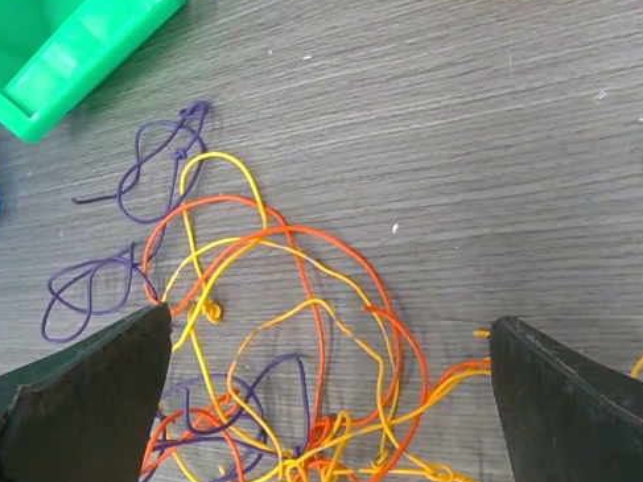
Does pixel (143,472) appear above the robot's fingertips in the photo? Nope.
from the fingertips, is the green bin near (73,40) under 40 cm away Yep.
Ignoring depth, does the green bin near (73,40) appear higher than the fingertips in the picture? Yep.
